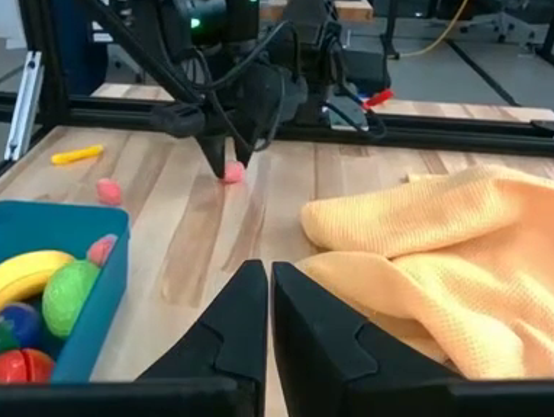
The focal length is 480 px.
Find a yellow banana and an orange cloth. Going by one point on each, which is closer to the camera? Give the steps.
Yellow banana: pixel (15, 281), depth: about 35.6 cm
Orange cloth: pixel (489, 259), depth: about 40.3 cm
Depths: 35.6 < 40.3
Closer: yellow banana
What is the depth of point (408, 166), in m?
0.598
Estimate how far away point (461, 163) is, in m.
0.607
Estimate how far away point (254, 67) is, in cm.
45.9
